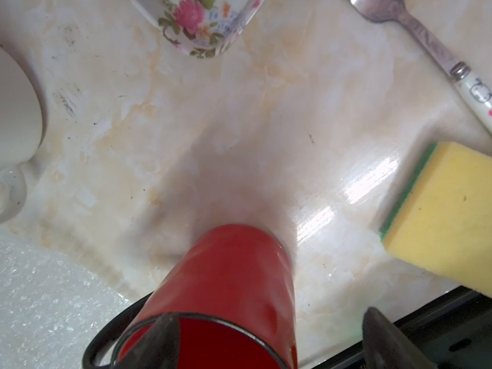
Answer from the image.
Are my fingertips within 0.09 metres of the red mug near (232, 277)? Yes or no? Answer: yes
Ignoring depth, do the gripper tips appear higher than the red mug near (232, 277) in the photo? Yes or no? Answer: no
